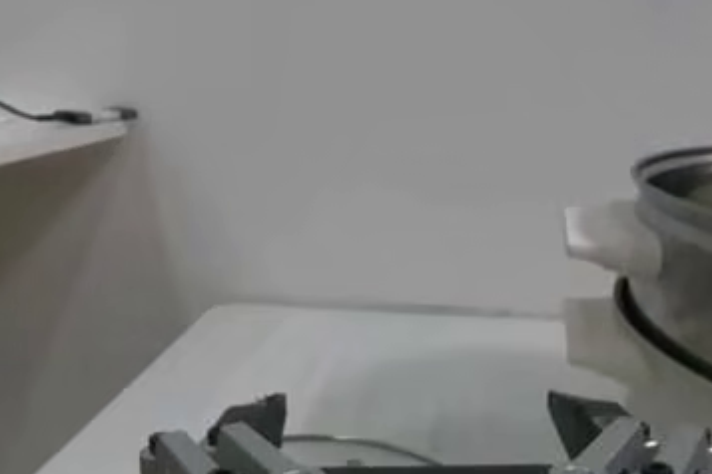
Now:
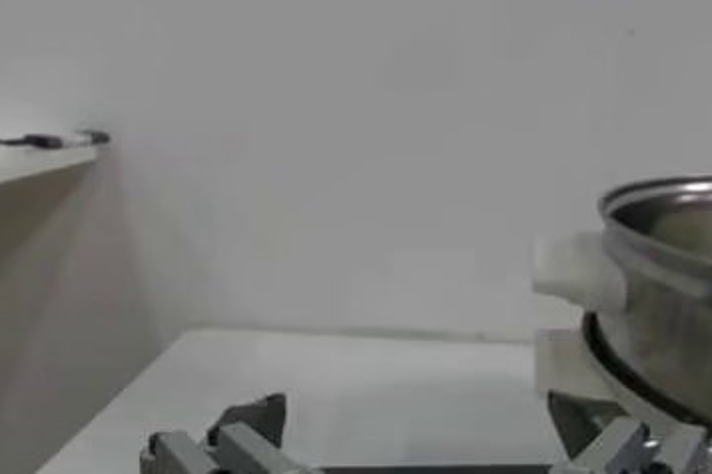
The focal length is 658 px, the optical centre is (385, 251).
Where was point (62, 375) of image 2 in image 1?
[93, 348]
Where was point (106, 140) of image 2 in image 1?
[135, 116]
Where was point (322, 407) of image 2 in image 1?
[346, 384]
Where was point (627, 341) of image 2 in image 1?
[661, 305]
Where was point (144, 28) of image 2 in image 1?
[170, 3]
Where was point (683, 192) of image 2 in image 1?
out of view
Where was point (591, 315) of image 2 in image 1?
[623, 281]
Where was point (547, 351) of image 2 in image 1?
[578, 321]
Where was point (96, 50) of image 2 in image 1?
[123, 26]
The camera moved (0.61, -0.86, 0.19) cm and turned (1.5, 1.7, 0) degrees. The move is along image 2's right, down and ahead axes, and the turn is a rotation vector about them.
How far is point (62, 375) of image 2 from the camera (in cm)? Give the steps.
In image 1: (93, 348)
Lens distortion: small
With the camera's turn undone = (93, 348) rotated by (-1.5, -1.7, 0) degrees = (68, 367)
Shift in y = 367 - 375 = -8 px, too small to triangulate
Depth by eye ≈ 79.3 cm
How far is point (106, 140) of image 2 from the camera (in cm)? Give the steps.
In image 1: (135, 116)
Lens distortion: small
With the camera's turn undone = (135, 116) rotated by (-1.5, -1.7, 0) degrees = (114, 132)
Shift in x = 114 - 106 = 8 px, too small to triangulate
Depth by eye ≈ 70.3 cm
